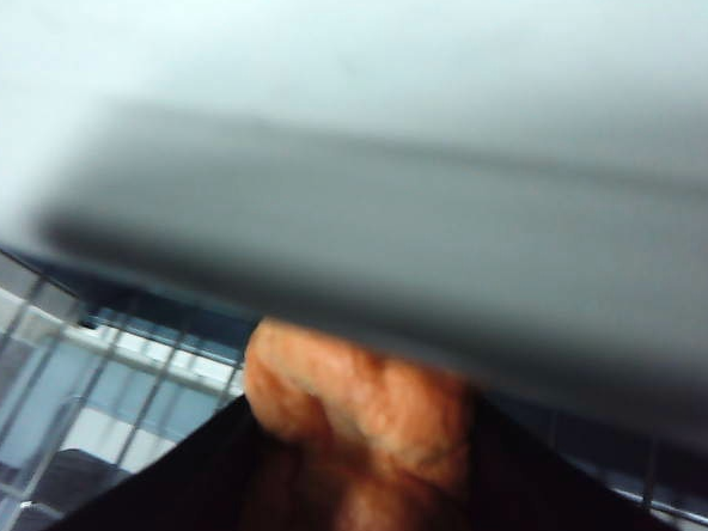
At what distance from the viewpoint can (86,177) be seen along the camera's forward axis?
12.8cm

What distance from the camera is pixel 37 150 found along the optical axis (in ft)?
0.41

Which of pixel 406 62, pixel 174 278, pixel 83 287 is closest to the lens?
pixel 406 62

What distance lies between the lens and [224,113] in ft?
0.30

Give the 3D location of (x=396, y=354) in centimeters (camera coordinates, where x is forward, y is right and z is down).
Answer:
(9.0, 0.7, 1.5)

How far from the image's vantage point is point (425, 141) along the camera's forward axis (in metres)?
0.08

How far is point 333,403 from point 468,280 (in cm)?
3.3

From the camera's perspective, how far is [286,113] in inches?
3.42

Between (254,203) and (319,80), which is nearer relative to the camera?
(319,80)

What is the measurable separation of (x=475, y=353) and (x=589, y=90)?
0.06 metres

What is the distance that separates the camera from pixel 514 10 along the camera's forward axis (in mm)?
61

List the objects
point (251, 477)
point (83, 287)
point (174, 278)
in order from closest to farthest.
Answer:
point (251, 477)
point (174, 278)
point (83, 287)

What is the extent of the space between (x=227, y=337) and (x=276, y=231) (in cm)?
11.4

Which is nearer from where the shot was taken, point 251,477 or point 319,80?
point 319,80

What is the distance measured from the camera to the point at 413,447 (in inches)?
3.29

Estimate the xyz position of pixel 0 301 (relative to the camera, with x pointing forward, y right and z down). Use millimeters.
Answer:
(197, -128, 13)

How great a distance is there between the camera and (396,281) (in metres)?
0.10

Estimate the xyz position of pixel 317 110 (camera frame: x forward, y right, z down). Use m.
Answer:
(0.084, -0.006, -0.024)

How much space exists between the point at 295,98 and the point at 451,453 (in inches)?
2.41

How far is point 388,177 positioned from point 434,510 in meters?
0.06

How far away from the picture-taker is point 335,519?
86 mm

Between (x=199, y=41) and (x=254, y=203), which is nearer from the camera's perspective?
(x=199, y=41)

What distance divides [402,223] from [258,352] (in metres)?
0.03
